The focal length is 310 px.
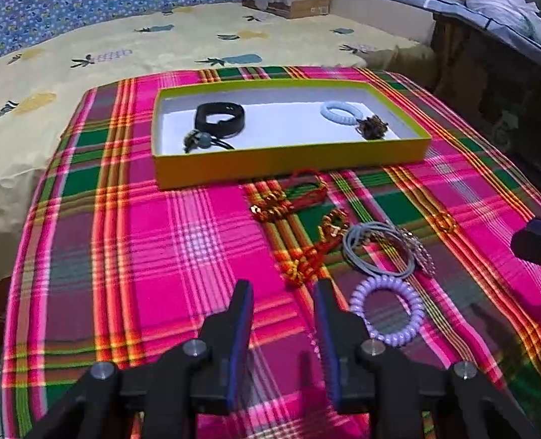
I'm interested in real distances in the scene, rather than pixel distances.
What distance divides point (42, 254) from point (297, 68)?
46.8cm

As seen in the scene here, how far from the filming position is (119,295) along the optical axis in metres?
0.18

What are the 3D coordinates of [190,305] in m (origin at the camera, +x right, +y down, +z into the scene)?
(-0.049, 0.053, 0.180)

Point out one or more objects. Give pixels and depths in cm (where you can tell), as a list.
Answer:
- yellow-green tray (286,166): 26.4 cm
- dark beaded tie (201,139)
- black band (220,118)
- brownish clip (372,128): 31.9 cm
- pale blue coil tie (339,112)

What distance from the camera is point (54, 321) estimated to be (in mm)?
154

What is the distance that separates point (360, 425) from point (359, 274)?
0.340 ft

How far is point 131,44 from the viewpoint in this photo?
2.735ft

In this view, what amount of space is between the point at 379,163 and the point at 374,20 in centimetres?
137.3

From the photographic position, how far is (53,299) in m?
0.17

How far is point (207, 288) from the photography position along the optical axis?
0.19 m

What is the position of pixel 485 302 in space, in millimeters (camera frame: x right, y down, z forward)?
(163, 65, 188)

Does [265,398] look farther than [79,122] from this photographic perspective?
No

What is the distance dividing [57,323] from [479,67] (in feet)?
5.01

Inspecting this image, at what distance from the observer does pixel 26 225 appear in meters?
0.21

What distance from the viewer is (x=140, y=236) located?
21.1cm

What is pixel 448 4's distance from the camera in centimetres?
47.5

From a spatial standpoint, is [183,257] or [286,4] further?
[286,4]
